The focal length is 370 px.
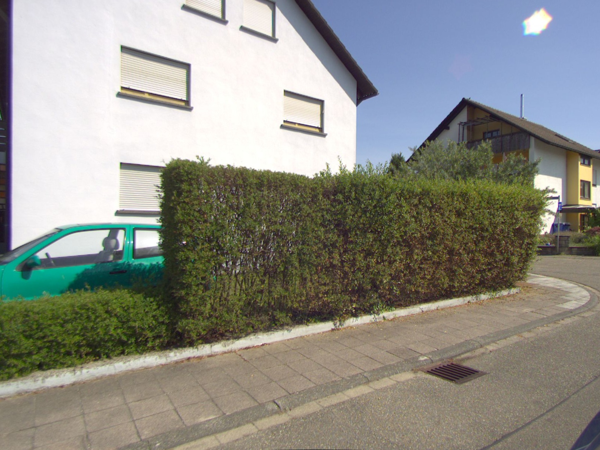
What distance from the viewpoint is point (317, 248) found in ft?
16.1

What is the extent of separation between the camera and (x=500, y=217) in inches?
273

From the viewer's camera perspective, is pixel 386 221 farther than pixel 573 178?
No

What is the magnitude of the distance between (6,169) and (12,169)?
342 millimetres

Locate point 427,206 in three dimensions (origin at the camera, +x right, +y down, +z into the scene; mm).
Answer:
(2096, -284, 6004)

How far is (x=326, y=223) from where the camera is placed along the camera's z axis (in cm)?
501

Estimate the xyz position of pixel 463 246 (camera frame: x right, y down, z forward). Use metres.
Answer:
(2.97, 0.39, 6.64)

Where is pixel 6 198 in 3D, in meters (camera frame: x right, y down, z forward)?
(-6.38, -0.55, 8.43)

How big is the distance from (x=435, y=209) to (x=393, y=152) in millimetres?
6991

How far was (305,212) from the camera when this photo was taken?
15.5ft

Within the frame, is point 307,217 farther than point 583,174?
No

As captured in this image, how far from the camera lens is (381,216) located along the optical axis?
17.6 ft

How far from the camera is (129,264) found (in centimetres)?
508

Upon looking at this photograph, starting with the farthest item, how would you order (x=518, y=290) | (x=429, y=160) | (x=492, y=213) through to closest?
(x=429, y=160) > (x=518, y=290) > (x=492, y=213)

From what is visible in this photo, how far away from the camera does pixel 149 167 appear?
9820mm

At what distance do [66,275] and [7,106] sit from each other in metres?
6.10

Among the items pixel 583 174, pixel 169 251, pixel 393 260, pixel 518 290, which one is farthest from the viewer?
pixel 583 174

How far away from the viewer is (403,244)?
5884 millimetres

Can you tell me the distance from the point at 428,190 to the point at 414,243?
86cm

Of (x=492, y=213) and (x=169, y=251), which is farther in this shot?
(x=492, y=213)

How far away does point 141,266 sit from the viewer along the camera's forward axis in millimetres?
5147

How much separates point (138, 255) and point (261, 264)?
6.07ft

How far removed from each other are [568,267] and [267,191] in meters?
13.4
